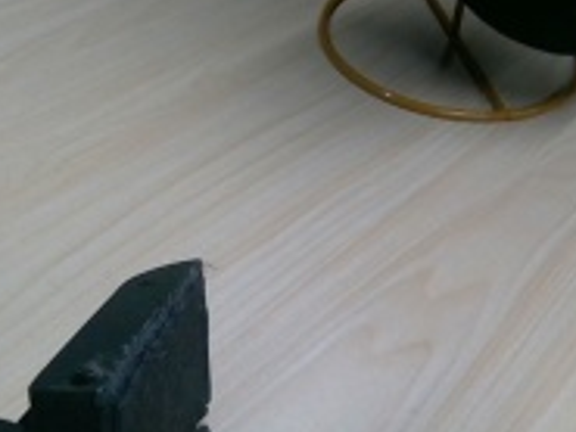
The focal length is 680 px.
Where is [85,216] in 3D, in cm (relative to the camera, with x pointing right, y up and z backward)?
(-8.5, -0.1, -29.8)

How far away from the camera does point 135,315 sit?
8.3 cm

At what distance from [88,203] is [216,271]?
68 millimetres

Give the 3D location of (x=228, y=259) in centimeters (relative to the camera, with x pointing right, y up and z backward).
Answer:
(-2.4, -1.8, -28.3)

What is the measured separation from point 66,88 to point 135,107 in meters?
0.04

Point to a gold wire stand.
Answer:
(449, 45)

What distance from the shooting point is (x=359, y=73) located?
38.0cm

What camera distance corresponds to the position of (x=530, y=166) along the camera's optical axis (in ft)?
1.08

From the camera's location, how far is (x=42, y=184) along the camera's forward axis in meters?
0.31

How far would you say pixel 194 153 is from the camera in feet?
1.07

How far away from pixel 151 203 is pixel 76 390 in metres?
0.24

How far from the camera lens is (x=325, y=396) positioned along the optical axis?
0.24 metres

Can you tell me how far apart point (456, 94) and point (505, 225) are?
9.8cm

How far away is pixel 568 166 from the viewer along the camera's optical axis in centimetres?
32.9

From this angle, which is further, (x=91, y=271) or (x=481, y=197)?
(x=481, y=197)

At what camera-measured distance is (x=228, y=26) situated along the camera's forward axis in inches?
16.03

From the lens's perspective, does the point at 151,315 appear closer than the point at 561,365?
Yes

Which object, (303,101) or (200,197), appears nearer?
(200,197)
